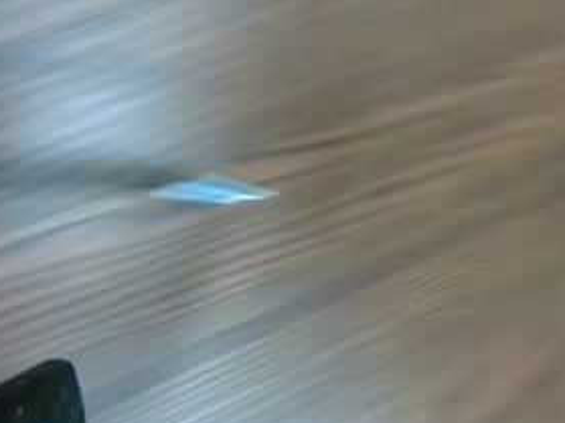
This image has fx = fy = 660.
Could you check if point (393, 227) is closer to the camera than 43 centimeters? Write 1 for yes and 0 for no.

1

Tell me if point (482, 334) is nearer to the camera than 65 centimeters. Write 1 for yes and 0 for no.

1

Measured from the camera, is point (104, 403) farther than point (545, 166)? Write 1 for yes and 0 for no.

0

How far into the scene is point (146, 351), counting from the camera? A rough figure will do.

Its depth is about 30 centimeters.

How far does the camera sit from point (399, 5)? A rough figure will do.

Looks like 32 centimeters.

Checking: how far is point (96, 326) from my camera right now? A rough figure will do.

Around 29 centimeters.

